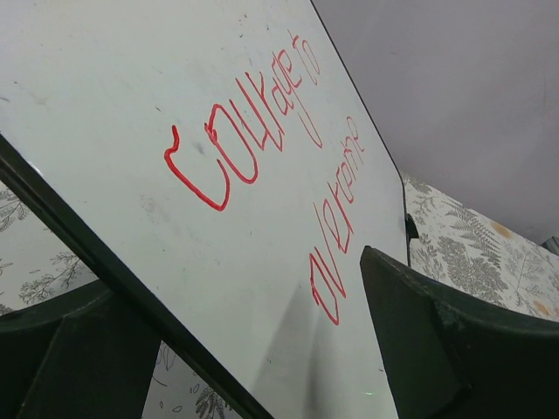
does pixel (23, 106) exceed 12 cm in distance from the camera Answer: no
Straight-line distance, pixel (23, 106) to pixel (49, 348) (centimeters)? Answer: 5.7
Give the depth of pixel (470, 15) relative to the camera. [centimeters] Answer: 51.2
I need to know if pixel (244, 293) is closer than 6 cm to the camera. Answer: no
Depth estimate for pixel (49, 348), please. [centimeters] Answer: 6.8
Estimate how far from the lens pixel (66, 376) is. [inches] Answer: 2.9
